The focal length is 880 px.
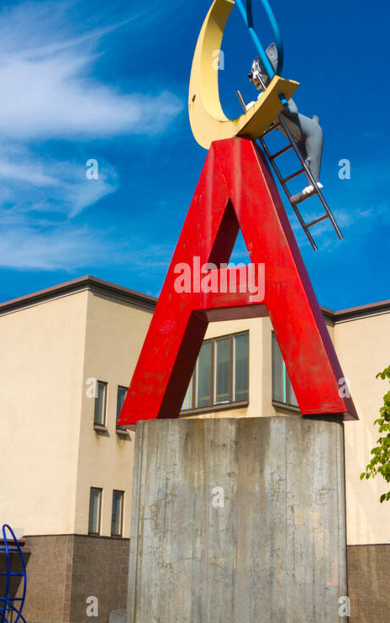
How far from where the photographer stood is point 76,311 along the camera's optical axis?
33201 millimetres

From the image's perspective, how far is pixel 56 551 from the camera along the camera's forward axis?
102 ft

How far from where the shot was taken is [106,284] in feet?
110

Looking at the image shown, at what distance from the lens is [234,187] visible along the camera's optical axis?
9.35m

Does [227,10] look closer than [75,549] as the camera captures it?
Yes

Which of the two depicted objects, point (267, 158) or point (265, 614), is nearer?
point (265, 614)

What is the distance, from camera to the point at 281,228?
29.3 feet

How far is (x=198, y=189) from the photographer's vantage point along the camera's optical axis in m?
9.63

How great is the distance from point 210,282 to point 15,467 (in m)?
26.8

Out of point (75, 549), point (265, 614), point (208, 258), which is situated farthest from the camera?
point (75, 549)

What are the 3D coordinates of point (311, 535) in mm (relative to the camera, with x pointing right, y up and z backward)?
(1040, -1998, -7814)

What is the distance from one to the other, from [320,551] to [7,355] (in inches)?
1164

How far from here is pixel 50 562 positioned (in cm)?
3116

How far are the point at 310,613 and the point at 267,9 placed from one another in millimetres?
6021

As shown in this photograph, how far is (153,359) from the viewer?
30.2 feet

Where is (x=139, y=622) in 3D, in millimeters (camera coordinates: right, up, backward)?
(-509, -2877, -8127)

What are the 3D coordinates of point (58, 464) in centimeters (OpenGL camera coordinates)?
(-497, -557, -3211)

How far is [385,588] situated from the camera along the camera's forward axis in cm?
3120

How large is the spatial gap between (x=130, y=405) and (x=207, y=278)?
1542 millimetres

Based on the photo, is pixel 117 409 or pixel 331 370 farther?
pixel 117 409

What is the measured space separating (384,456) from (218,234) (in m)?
5.23

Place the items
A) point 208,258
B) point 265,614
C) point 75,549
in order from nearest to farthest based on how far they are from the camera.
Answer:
point 265,614
point 208,258
point 75,549

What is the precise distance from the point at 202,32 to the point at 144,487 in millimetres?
5463
